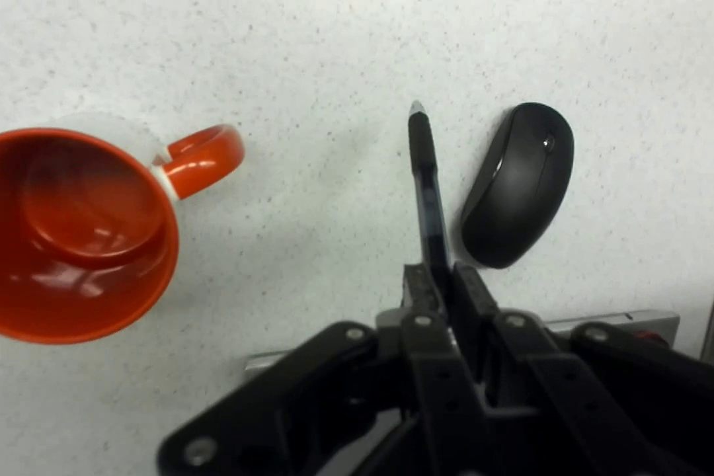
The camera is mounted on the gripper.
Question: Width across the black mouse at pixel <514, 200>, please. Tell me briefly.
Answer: The width across the black mouse at pixel <514, 200> works out to 6.0 centimetres.

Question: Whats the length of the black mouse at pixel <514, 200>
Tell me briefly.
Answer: Judging from the image, the black mouse at pixel <514, 200> is about 11.2 centimetres long.

